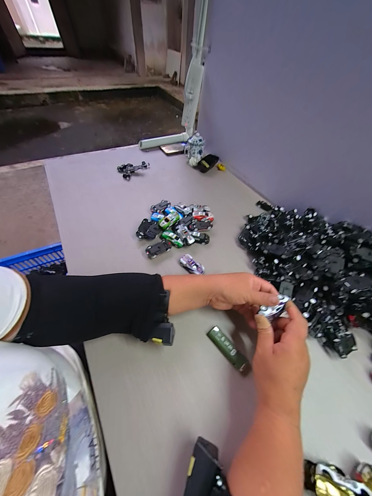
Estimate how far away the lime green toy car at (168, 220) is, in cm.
47.3
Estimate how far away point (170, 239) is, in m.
0.443
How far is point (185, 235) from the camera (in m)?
0.443
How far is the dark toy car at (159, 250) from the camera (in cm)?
43.2
